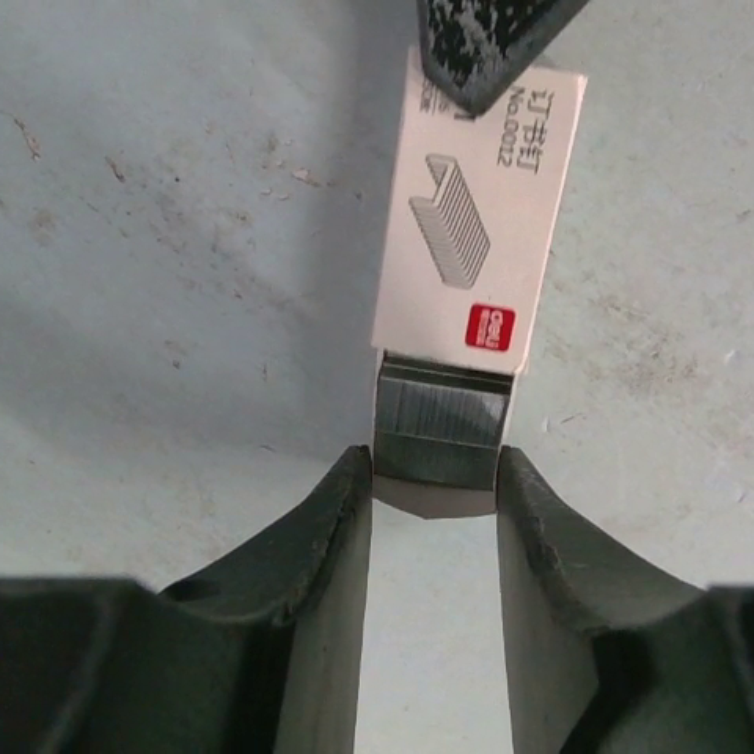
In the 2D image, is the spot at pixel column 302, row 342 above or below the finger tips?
Above.
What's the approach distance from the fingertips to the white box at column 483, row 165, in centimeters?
2.1
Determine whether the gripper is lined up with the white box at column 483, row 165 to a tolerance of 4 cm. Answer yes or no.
No.
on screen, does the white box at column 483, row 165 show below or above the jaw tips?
Above.
